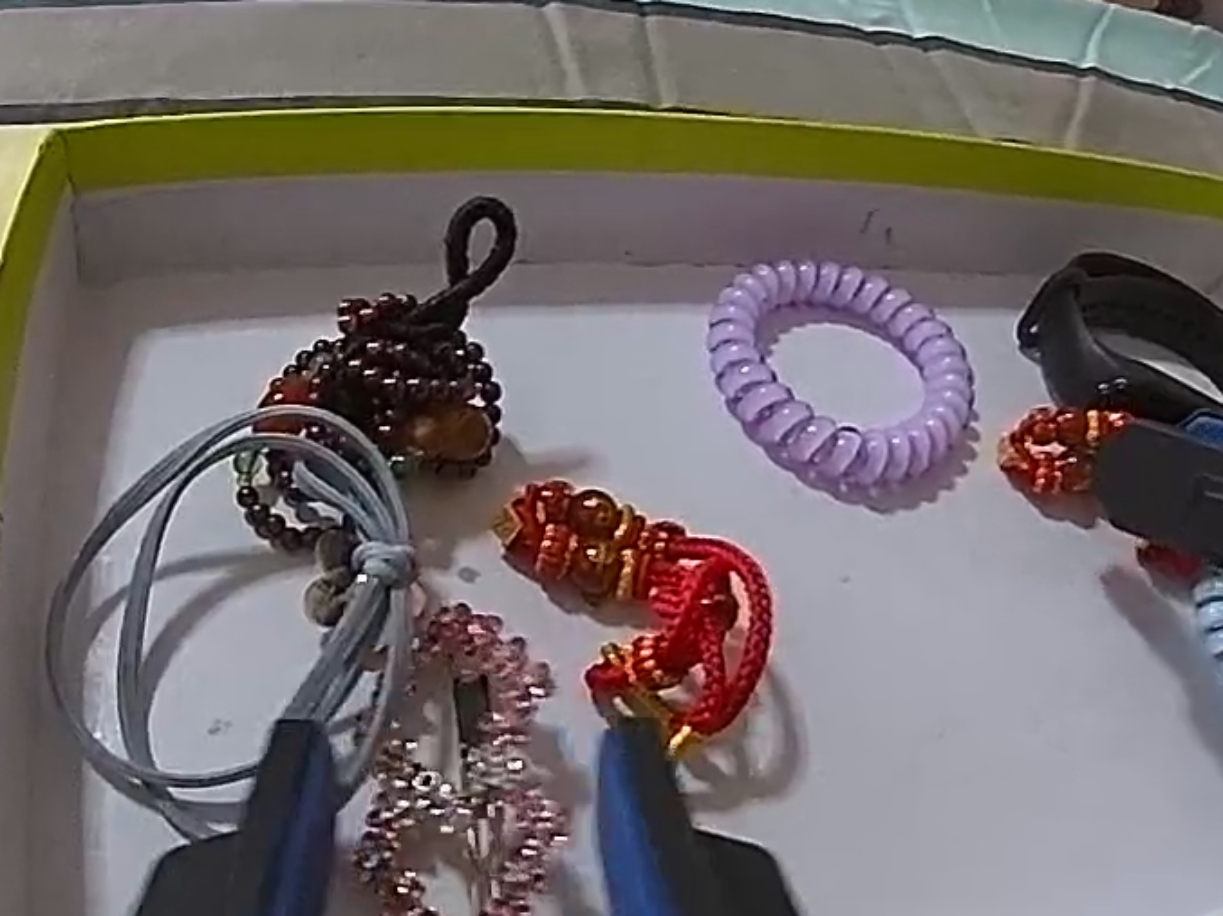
* **the purple coil at (844,459) grip opening:** 5cm
* **deeper of the pink beaded hair clip at (483,810) and the purple coil at (844,459):** the purple coil
* **measured depth of the dark beaded tassel charm at (401,369):** 16cm
